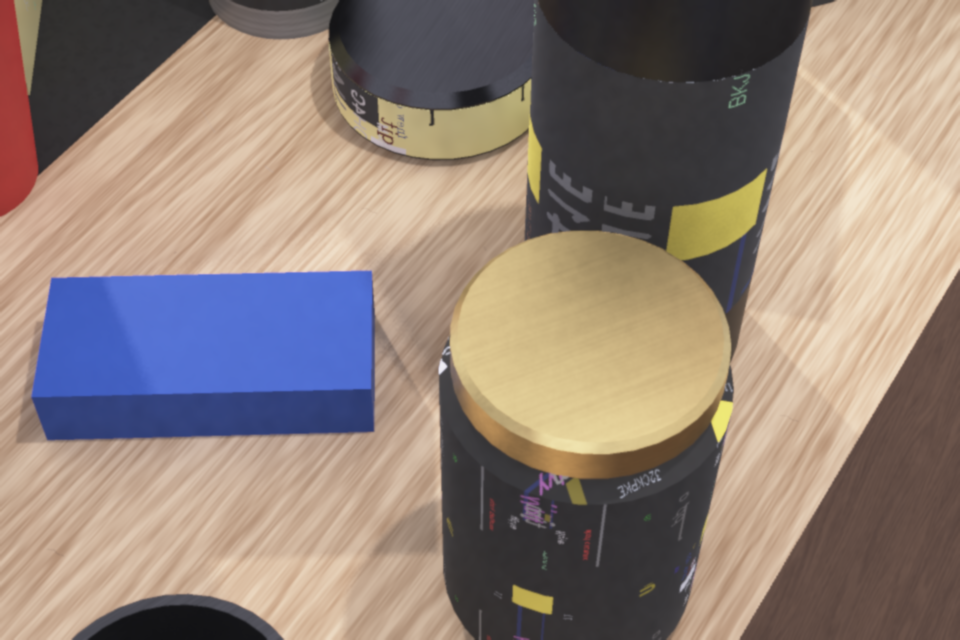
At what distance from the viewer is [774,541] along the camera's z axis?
50.9 centimetres

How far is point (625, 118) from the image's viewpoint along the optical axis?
0.435 meters

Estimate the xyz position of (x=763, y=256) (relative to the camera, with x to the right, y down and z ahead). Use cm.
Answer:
(10.2, -2.3, 58.2)

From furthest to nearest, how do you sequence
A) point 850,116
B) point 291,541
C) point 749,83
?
point 850,116 → point 291,541 → point 749,83

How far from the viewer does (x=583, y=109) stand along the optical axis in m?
0.442

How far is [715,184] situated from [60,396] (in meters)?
0.217

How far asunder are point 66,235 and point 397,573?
0.186m

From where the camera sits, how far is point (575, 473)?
0.391 metres

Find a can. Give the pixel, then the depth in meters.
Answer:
(433, 73), 0.589 meters

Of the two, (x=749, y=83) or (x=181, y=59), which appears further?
(x=181, y=59)

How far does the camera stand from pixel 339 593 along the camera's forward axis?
1.630 feet

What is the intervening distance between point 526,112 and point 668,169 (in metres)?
0.166

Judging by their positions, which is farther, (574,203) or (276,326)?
(276,326)

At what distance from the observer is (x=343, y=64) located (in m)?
0.595

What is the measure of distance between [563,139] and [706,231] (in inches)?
2.02

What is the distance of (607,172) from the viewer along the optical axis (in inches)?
17.88

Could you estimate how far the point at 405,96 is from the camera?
58.4 cm

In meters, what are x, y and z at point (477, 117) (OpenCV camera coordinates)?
(-0.001, -0.074, 0.590)
